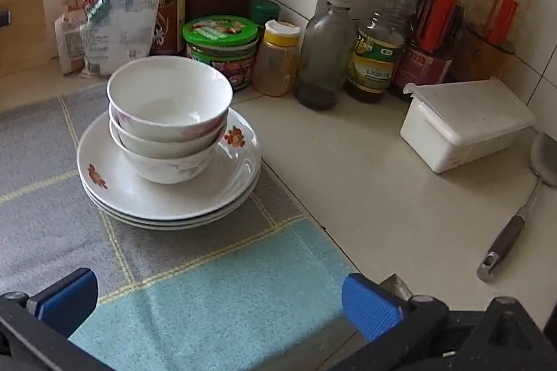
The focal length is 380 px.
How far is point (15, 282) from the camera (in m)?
0.295
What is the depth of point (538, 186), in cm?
43.9
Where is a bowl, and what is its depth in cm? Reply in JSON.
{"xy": [164, 98], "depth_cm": 36.1}
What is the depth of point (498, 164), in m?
0.467
